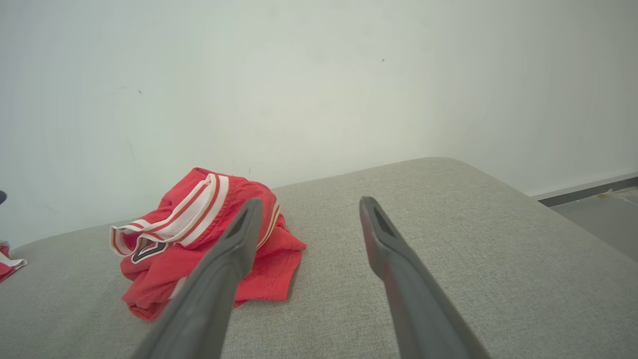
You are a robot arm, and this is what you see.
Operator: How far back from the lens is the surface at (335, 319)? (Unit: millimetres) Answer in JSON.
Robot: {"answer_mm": 226}
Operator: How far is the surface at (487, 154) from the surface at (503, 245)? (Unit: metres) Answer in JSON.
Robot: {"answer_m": 0.516}
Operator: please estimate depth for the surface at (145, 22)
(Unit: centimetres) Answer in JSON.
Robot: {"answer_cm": 50.4}
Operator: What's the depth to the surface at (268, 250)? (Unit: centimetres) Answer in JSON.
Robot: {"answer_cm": 27.9}
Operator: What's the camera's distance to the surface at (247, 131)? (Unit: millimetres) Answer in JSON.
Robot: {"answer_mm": 613}
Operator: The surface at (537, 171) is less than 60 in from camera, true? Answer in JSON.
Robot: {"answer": true}
